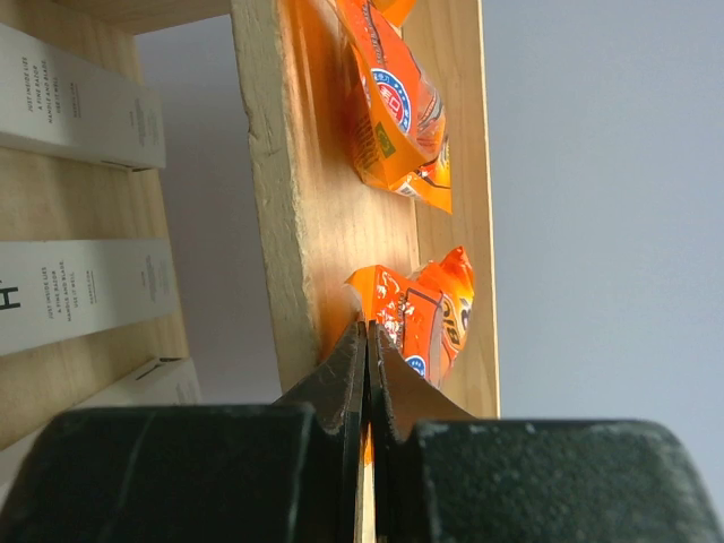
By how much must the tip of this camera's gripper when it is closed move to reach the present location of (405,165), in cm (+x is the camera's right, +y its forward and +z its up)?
(1.1, -2.2, 5.0)

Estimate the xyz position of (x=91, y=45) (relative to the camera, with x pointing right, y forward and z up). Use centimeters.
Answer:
(-19.6, 30.8, 16.3)

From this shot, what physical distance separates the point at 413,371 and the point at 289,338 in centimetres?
5.4

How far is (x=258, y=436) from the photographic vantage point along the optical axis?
0.107 feet

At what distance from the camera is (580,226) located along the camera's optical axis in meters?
0.374

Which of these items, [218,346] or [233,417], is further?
[218,346]

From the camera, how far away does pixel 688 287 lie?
1.205 ft

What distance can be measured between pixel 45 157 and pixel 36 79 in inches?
2.21

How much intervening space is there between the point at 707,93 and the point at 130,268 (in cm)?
42.8

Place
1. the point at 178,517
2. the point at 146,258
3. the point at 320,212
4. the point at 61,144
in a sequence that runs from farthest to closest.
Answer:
the point at 146,258 > the point at 61,144 > the point at 320,212 > the point at 178,517

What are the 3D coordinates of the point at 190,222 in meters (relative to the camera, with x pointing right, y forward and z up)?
(-0.185, 0.454, 0.058)

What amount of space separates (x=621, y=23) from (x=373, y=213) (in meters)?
0.265

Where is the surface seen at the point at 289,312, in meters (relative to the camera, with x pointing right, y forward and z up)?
(-0.025, 0.138, -0.011)

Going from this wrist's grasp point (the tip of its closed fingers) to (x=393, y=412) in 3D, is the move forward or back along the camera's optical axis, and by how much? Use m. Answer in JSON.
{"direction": "back", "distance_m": 0.073}

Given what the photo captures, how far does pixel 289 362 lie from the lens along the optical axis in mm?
142

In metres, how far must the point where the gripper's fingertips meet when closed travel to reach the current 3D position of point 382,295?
0.021

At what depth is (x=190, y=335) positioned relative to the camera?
0.490 meters

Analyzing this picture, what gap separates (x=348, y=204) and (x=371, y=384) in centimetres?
9.6

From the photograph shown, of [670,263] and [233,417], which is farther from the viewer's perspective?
[670,263]

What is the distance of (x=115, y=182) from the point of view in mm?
326

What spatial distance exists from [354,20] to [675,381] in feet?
1.361

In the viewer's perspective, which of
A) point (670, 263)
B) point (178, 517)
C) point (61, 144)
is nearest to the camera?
point (178, 517)

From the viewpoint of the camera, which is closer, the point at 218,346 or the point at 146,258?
the point at 146,258

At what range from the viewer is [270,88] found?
0.126 meters

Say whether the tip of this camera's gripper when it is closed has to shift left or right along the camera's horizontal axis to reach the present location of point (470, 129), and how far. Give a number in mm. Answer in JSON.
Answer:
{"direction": "right", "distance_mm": 66}

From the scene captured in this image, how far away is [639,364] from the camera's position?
0.396 metres

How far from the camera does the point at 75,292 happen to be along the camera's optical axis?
0.253 m
